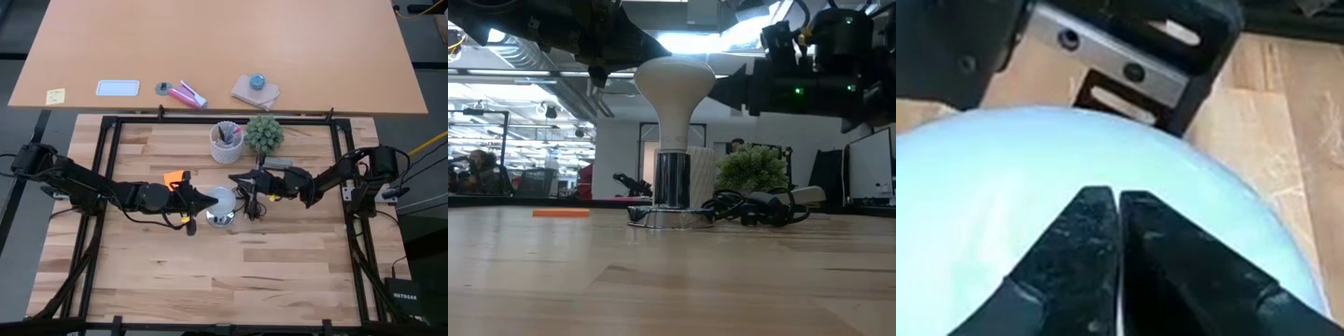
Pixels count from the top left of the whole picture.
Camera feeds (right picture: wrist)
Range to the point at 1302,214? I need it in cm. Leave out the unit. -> 41.2
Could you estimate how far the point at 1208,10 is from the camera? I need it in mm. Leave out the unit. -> 197
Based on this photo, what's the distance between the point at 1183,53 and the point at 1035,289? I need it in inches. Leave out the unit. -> 5.5
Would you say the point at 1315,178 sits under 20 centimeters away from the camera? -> no
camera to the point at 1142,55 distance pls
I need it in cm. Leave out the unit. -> 20.3
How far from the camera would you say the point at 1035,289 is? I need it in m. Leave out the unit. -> 0.073
